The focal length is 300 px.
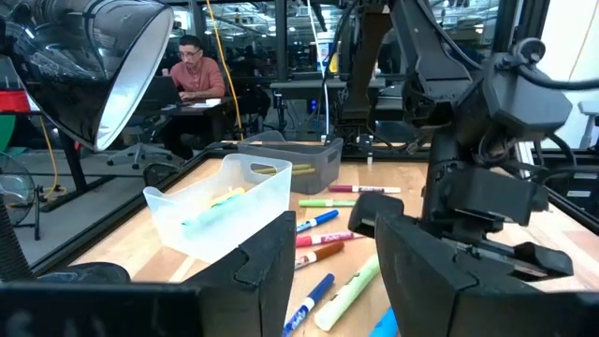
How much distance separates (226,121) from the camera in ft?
8.219

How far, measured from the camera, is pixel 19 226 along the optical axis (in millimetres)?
2145

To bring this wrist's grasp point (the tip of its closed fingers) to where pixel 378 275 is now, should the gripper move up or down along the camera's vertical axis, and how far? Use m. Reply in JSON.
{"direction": "down", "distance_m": 0.104}

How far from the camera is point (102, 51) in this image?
0.204 metres

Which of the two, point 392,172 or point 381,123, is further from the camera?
point 381,123

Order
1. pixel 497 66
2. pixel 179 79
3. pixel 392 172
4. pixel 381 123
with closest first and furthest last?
pixel 497 66 → pixel 392 172 → pixel 381 123 → pixel 179 79

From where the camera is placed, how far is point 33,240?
1.979m

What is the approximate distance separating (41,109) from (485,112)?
13.10 inches

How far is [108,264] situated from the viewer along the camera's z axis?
1.128 ft

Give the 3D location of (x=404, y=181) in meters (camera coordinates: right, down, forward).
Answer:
(0.215, 0.020, 0.637)

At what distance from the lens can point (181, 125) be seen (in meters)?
2.929

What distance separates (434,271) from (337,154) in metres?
0.576

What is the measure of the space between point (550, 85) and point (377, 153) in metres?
0.526

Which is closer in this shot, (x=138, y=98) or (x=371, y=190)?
(x=138, y=98)

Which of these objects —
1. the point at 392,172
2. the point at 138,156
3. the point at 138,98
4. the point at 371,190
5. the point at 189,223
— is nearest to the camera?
the point at 138,98

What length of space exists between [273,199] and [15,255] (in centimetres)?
28.8

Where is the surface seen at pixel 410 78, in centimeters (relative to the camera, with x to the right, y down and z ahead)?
(12.6, -10.8, 35.1)

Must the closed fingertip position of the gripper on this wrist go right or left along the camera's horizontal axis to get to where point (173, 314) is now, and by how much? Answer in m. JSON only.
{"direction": "left", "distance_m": 0.026}

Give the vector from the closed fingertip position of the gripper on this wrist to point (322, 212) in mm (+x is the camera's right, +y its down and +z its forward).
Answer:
(24, 51, 412)

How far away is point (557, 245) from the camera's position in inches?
16.02

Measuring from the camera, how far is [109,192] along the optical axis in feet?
8.942

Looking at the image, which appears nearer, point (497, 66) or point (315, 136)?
point (497, 66)

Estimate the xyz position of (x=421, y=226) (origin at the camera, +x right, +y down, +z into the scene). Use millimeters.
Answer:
(106, 48, 268)

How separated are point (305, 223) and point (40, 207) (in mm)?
2868

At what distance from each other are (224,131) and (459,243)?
2.391 meters

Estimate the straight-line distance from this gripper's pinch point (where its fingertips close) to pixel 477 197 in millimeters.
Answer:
172

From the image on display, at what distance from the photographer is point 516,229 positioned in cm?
44.5
